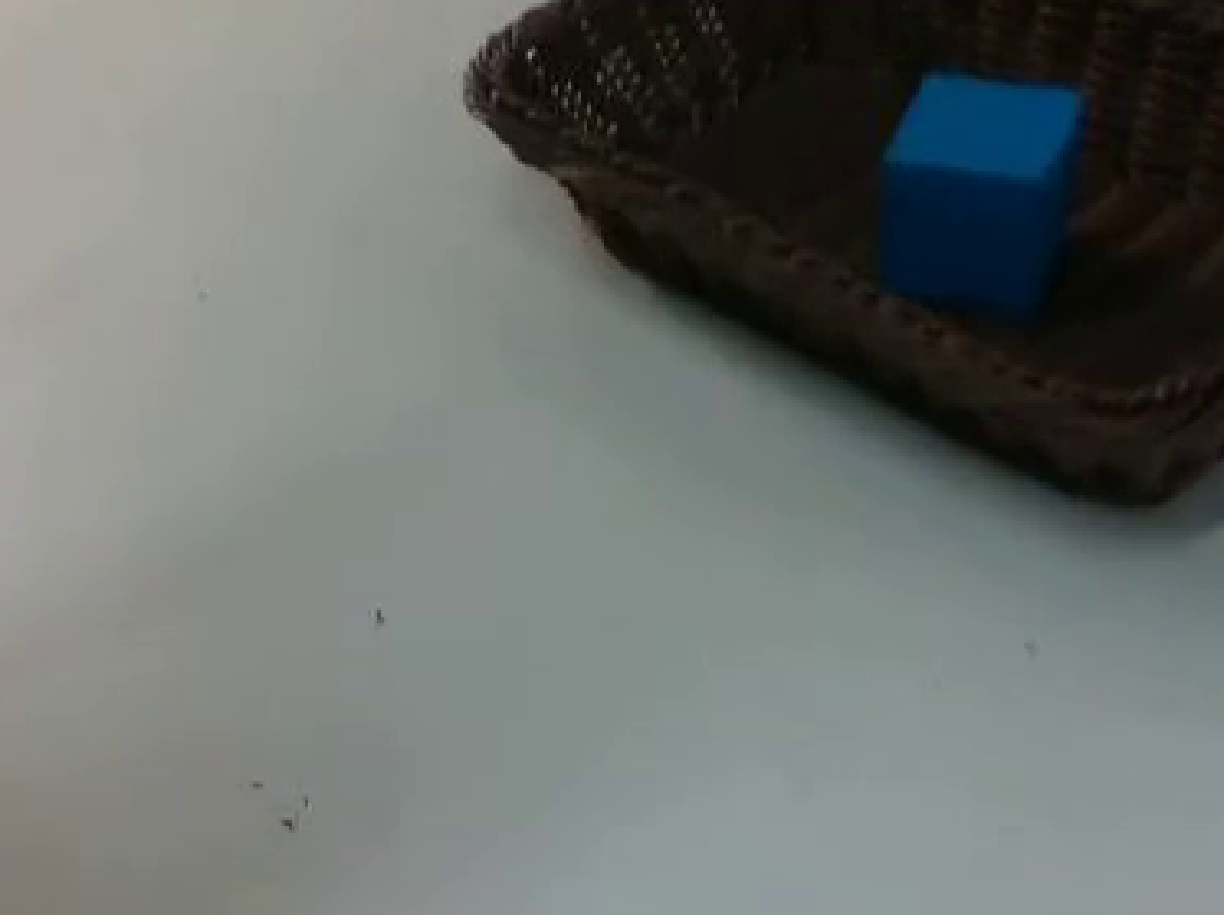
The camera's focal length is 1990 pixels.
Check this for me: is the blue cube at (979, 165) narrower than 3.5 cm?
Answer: No.
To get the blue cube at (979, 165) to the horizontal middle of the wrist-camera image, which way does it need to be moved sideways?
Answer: Left.
